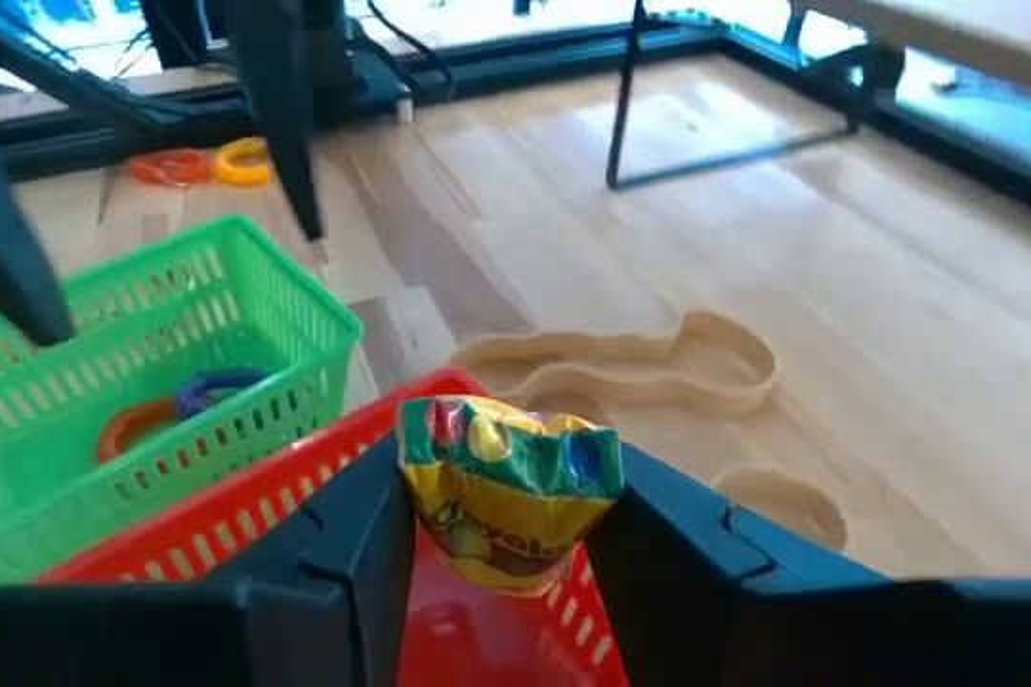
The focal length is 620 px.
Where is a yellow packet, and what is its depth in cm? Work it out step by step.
Location: (514, 470)
Edges: (405, 477), (601, 517)
Span in pixels = √((601 − 405)² + (517 − 477)²) = 200 px
Real span ≈ 2.7 cm
Depth = focal length × real span / span in pixels = 620 × 2.7 / 200 = 8.4 cm
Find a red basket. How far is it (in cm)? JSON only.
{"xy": [487, 638], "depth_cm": 19.8}
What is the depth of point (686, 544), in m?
0.067
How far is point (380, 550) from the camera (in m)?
0.071
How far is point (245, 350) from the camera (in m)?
0.302
